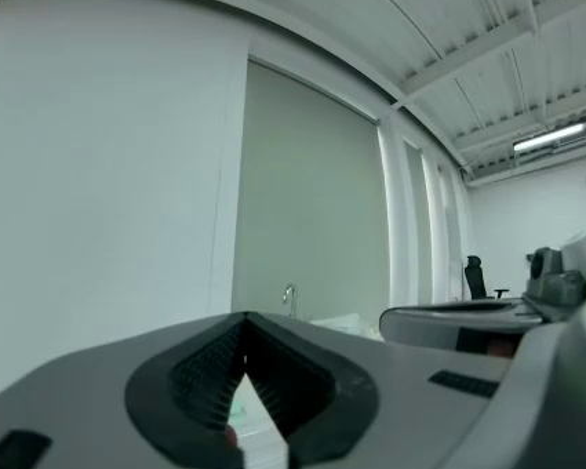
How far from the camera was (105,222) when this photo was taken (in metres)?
0.549

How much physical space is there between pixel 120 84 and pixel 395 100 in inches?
99.27

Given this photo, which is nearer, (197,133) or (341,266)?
(197,133)

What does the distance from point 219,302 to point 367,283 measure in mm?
1250

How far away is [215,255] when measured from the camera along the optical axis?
79.0cm

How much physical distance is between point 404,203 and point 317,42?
1537 millimetres

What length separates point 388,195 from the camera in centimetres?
198.3

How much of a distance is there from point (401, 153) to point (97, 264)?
2478mm

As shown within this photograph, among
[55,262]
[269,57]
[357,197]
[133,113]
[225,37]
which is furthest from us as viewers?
[357,197]

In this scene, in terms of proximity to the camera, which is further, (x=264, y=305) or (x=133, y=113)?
(x=264, y=305)

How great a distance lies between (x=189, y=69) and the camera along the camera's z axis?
761 mm

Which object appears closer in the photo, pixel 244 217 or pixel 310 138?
pixel 244 217

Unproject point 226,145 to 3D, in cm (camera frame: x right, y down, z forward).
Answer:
(-29.1, -40.6, 85.6)

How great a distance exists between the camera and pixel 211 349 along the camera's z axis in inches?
2.99

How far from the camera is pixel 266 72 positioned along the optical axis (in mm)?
1269

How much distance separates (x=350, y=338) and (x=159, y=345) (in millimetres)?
79

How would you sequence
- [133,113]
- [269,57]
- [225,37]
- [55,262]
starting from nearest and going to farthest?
1. [55,262]
2. [133,113]
3. [225,37]
4. [269,57]

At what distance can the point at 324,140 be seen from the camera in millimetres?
1532

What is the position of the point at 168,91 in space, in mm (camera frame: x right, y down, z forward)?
(-538, -651, 700)

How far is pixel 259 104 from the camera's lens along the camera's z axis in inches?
47.51

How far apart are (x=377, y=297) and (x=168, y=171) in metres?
1.761

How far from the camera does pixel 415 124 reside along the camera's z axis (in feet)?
7.858

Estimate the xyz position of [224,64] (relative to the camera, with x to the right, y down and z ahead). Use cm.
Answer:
(-33.8, -93.5, 87.6)
